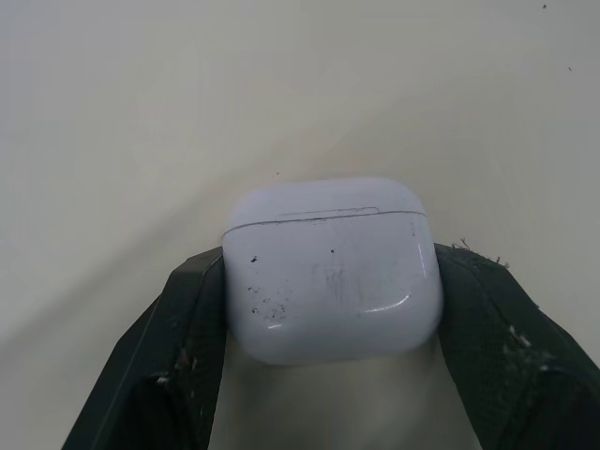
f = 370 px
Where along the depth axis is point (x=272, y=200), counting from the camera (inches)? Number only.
3.4

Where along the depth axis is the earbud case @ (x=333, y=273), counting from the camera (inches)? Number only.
3.2

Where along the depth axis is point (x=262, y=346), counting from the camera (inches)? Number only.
3.1

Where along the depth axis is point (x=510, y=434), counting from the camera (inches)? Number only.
2.5

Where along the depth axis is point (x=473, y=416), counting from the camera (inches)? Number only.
2.9

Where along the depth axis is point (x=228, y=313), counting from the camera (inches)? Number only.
3.3

